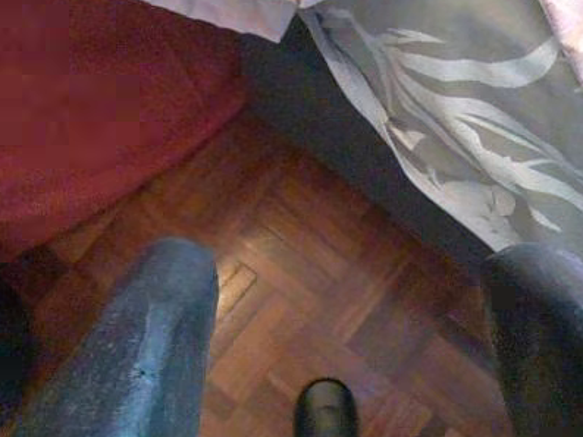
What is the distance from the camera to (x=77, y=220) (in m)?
0.629

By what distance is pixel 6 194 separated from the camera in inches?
20.17

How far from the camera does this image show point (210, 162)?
0.689 meters

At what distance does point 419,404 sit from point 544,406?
602 millimetres

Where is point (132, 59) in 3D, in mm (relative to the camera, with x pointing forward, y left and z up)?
(474, 124, 124)

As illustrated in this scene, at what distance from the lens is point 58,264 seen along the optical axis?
67.7 cm

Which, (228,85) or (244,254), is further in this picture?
(244,254)

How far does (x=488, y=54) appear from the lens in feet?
1.039

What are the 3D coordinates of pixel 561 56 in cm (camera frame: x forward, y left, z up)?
(28.3, -12.9, 7.7)

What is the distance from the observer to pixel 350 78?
443 mm

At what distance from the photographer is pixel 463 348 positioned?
65.1 centimetres

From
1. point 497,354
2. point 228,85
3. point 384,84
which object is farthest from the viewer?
point 228,85

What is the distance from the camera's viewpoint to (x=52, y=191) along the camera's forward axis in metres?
0.547

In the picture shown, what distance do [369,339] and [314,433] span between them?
0.118 meters

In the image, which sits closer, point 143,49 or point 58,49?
point 58,49

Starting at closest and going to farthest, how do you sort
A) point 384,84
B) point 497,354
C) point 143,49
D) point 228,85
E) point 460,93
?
point 497,354, point 460,93, point 384,84, point 143,49, point 228,85

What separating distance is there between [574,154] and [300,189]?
1.258 ft

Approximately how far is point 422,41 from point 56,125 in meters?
0.297

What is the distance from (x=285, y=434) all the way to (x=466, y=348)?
221mm

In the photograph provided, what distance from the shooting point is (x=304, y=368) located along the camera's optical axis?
653mm

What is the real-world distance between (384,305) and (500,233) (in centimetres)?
22.8

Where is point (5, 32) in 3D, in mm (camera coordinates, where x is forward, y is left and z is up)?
(391, 184, 119)

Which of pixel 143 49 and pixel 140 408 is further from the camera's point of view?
pixel 143 49
